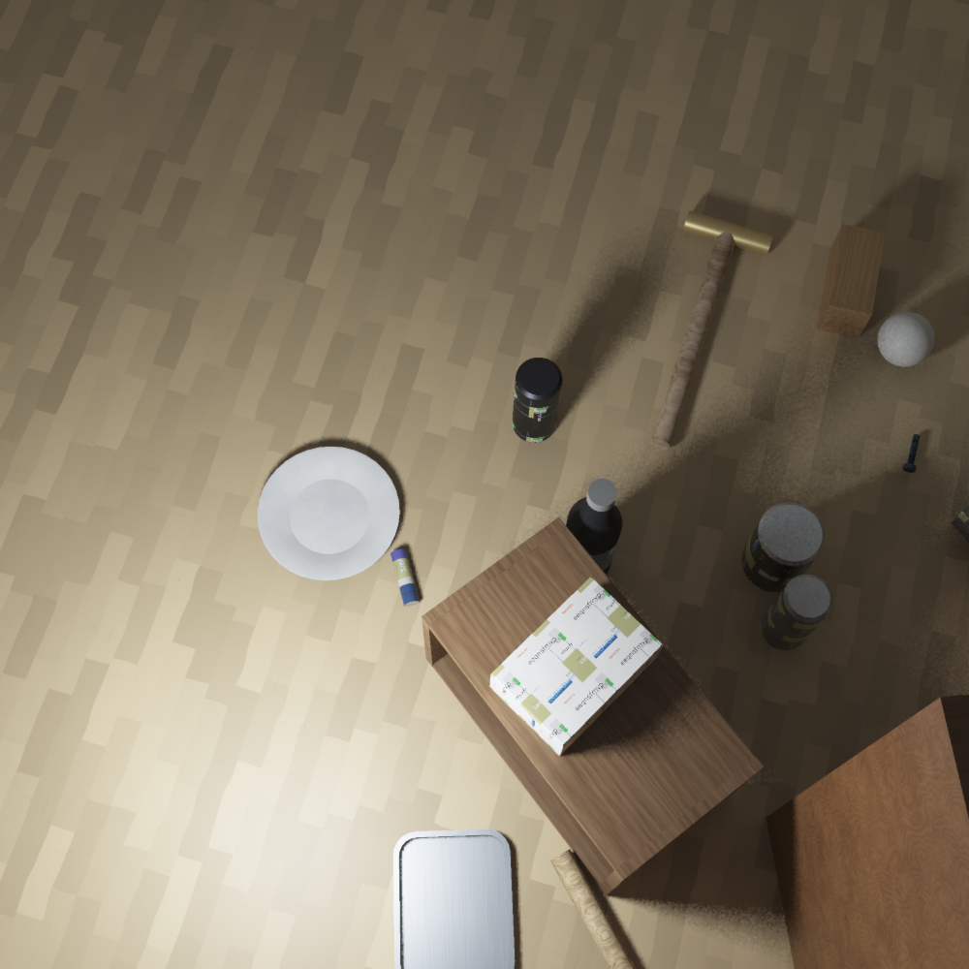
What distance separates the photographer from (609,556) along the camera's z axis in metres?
1.589

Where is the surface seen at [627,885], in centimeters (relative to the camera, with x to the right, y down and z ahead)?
(15.4, 43.3, 155.0)

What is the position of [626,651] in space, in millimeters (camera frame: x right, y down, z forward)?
(138, 162, 1395)

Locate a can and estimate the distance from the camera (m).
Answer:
(797, 612), 1.521 m

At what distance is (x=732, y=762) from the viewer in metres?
1.416

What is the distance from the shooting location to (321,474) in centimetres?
170.5

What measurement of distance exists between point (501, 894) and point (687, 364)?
660 millimetres

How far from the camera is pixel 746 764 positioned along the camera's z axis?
141.5 cm

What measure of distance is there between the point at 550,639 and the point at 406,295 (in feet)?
1.905

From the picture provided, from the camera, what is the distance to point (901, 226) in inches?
72.51

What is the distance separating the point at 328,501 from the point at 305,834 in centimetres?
38.5

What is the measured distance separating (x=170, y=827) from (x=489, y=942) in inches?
14.52

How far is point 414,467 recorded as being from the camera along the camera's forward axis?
1.717 meters

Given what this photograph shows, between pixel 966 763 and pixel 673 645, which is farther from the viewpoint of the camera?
pixel 673 645

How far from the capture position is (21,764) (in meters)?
1.588

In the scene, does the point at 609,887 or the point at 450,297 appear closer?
the point at 609,887

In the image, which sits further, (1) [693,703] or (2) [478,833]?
(2) [478,833]

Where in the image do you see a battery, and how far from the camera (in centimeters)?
(404, 578), 165.0 centimeters

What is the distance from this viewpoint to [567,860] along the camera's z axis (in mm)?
1534
